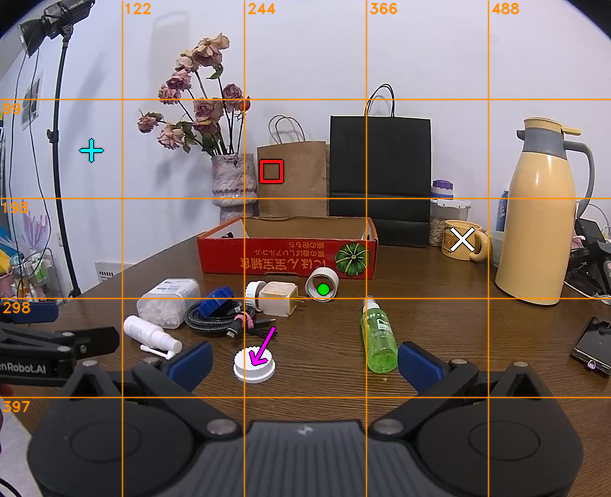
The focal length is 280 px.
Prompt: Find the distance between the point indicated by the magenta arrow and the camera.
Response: About 26 cm

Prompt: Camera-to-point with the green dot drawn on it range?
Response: About 44 cm

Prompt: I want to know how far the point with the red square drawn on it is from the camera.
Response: About 77 cm

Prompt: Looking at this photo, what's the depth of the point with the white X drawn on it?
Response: About 57 cm

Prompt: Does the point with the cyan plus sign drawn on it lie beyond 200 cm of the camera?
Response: No

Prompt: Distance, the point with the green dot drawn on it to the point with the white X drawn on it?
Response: About 37 cm

